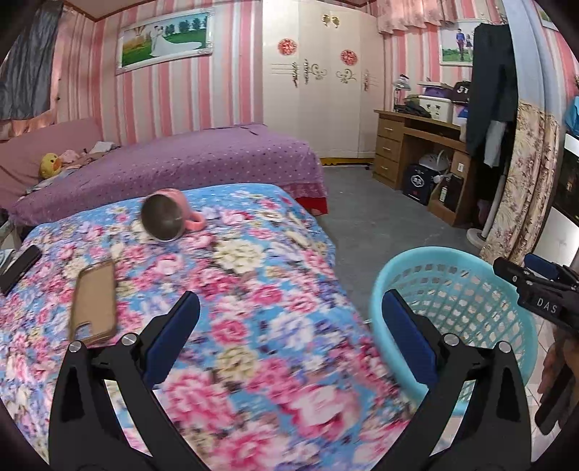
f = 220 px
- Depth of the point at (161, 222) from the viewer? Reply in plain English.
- The range from the camera to the point at (161, 222) is 0.32 m.
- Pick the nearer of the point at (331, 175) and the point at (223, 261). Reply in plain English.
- Depth-wise, of the point at (331, 175) and the point at (223, 261), the nearer is the point at (223, 261).
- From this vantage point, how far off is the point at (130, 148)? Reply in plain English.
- The z-distance from the camera to the point at (130, 148) is 1.59 m.
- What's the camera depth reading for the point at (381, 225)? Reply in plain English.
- The scene depth at the point at (381, 225) is 1.38 m.
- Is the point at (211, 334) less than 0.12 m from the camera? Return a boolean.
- false
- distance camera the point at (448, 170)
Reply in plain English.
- The picture puts the point at (448, 170) at a depth of 1.46 m.
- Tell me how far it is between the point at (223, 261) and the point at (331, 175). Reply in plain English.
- The distance from the point at (223, 261) to the point at (331, 175) is 2.17 m.
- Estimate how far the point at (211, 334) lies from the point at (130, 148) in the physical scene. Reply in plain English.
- The distance from the point at (130, 148) to the point at (211, 334) is 2.17 m.
